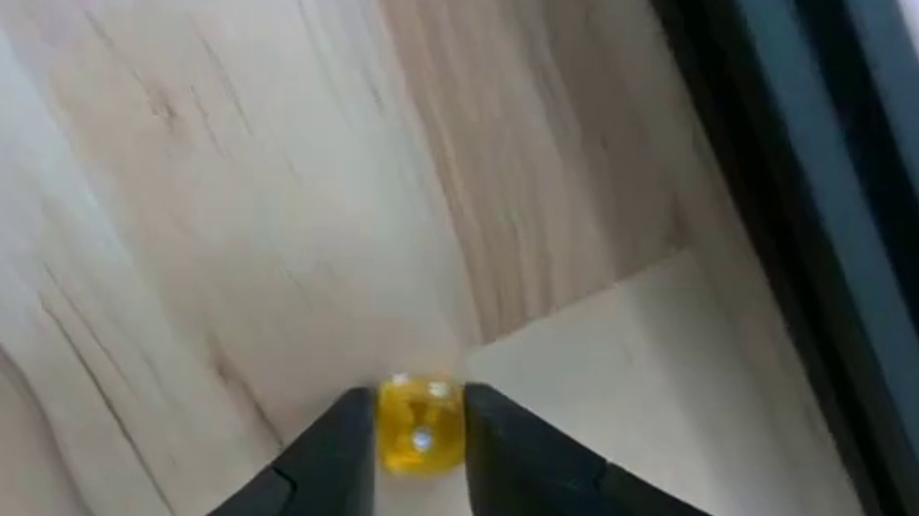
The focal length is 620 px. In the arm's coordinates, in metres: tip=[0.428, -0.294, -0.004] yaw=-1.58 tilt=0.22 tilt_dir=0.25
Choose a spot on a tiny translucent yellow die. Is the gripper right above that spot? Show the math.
Tiny translucent yellow die: pixel (422, 416)
Going straight down, the gripper lands at: (430, 418)
Error right in the picture ≈ -0.001 m
Error up in the picture ≈ 0.002 m
Picture right, in the arm's axes = (cos(yaw), sin(yaw)) = (cos(-1.58), sin(-1.58)) = (-0.009, -1.000)
Picture up, in the arm's axes = (-sin(yaw), cos(yaw)) = (1.000, -0.009)
Move = error right × picture right + error up × picture up = -0.001 × (-0.009, -1.000) + 0.002 × (1.000, -0.009) = (0.002, 0.001) m
Goal = tip + move = (0.428, -0.294) + (0.002, 0.001) = (0.430, -0.293) m
Length of the move = √(0.002² + 0.001²) = 0.002 m
Lined up (within 0.02 m)? 0.002 < 0.02, so yes
